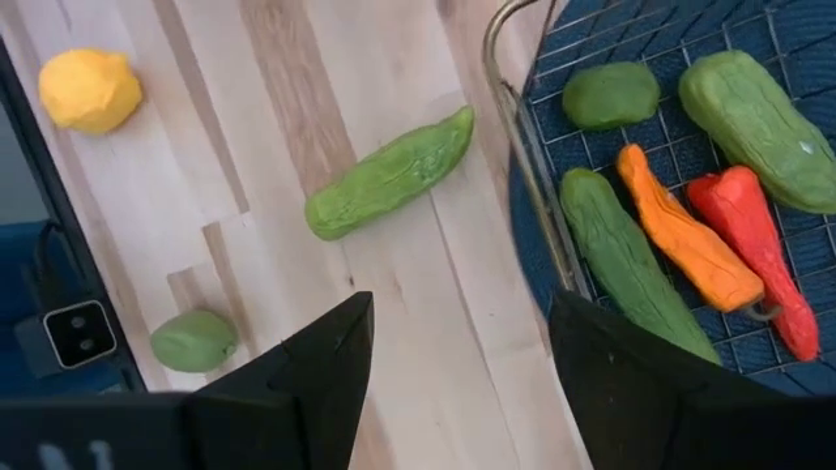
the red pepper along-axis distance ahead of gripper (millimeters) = 141
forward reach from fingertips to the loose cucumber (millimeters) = 168
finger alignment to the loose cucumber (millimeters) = 33 to the left; 0 up
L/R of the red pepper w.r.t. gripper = right
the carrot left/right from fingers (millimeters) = 151 to the right
